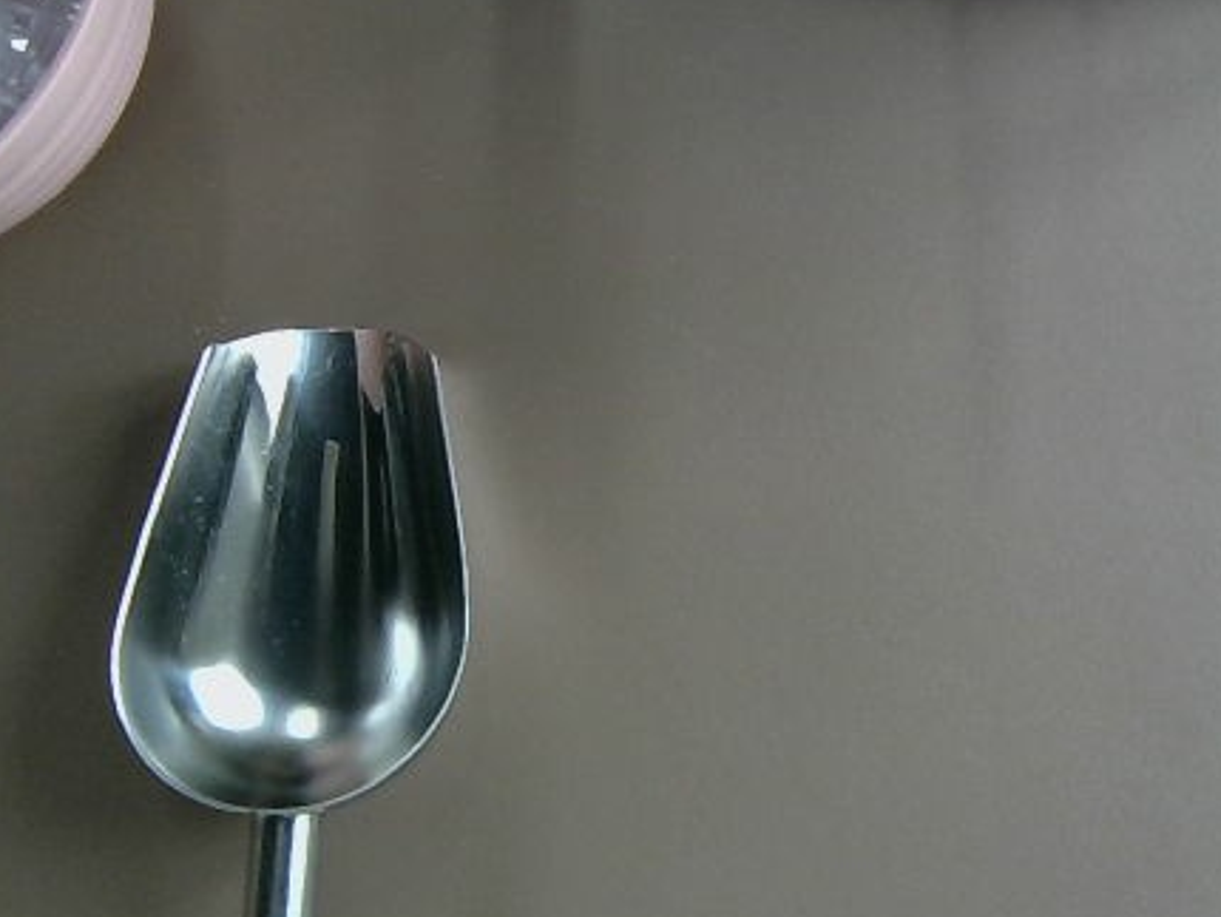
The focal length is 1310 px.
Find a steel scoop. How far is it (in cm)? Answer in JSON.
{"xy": [296, 589], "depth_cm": 38.8}
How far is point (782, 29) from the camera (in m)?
0.44
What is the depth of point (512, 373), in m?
0.42
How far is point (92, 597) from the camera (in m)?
0.40
